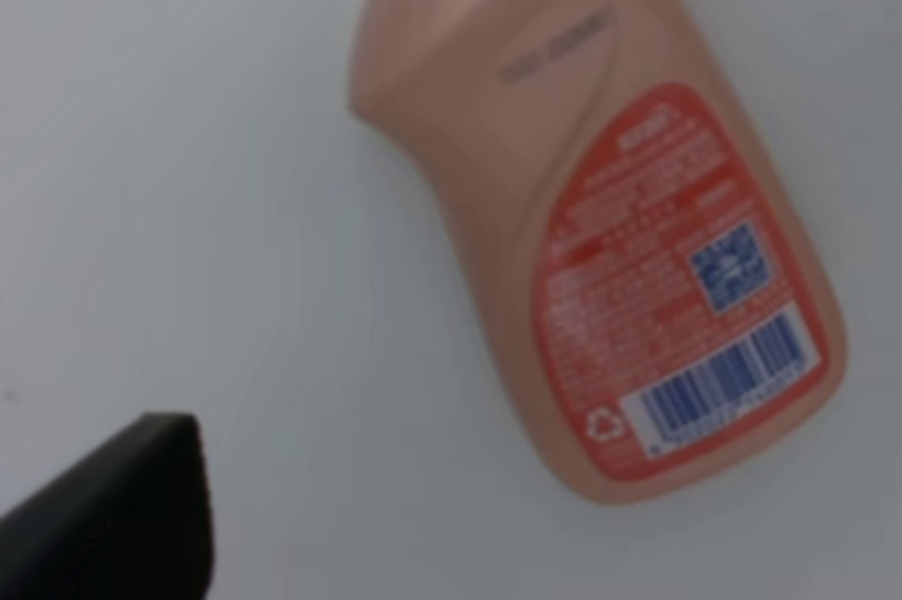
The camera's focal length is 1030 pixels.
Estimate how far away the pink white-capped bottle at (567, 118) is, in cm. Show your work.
Actual size ≈ 4.6 cm
Opposite edges: (431, 182), (708, 54)
Apparent size = √((708 − 431)² + (182 − 54)²) = 305 px
Depth = focal length × actual size ÷ apparent size = 1030 × 4.6 ÷ 305 = 15.5 cm
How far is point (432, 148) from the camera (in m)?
0.151
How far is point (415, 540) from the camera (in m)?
0.206
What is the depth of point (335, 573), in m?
0.205
